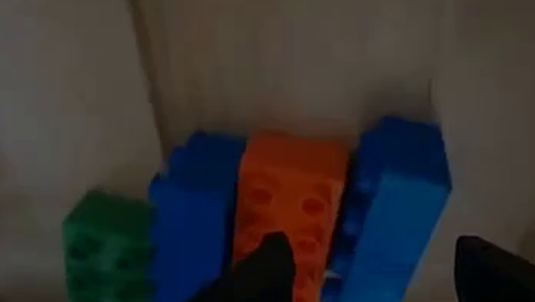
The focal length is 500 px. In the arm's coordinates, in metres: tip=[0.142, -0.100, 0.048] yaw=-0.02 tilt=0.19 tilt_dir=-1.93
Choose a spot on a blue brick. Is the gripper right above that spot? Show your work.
Blue brick: pixel (194, 193)
Going straight down, the gripper lands at: (380, 196)
Gap right in the image ≈ -0.051 m
Gap up in the image ≈ -0.001 m
Image right, in the arm's axes = (cos(yaw), sin(yaw)) = (cos(-0.02), sin(-0.02)) = (1.000, -0.020)
Image up, in the arm's axes = (-sin(yaw), cos(yaw)) = (0.020, 1.000)
Move = gap right × image right + gap up × image up = -0.051 × (1.000, -0.020) + (-0.001) × (0.020, 1.000) = (-0.051, 0.000) m
Goal = tip + move = (0.142, -0.100) + (-0.051, 0.000) = (0.091, -0.100) m
Length of the move = √((-0.051)² + 0.000²) = 0.051 m
Lined up (within 0.02 m)? 0.051 ≥ 0.02, so no
